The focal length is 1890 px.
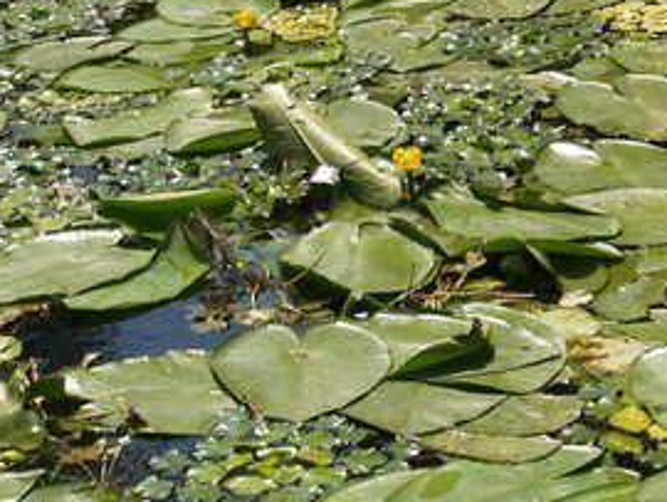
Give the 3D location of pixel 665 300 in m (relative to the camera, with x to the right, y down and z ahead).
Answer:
(0.38, 0.06, 2.14)

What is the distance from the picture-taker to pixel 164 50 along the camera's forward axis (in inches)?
116

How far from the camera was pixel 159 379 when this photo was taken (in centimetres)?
210

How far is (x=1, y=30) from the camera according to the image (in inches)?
124

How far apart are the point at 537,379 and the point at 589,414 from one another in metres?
0.07

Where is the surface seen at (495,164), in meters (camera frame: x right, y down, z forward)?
(0.21, -0.11, 2.50)

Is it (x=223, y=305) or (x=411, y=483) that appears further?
(x=223, y=305)

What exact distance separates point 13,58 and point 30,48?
0.04 metres

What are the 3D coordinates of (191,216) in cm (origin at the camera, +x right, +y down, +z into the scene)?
(-17, -4, 233)

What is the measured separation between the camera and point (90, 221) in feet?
8.11

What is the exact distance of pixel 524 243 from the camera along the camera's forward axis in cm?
223

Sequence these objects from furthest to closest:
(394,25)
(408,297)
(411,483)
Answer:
(394,25), (408,297), (411,483)

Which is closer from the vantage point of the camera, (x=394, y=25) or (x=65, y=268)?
(x=65, y=268)

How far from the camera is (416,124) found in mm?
2638

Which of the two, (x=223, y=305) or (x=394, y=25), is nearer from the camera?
(x=223, y=305)

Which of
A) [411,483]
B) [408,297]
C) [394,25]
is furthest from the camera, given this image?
[394,25]

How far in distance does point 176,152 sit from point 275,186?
17cm

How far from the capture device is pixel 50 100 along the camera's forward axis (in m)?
2.86

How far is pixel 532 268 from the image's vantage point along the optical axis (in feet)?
7.37

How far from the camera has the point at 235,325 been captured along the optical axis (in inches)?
87.4

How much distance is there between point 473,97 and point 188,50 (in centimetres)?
50

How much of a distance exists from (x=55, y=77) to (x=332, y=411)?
1109 millimetres

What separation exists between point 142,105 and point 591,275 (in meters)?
0.85
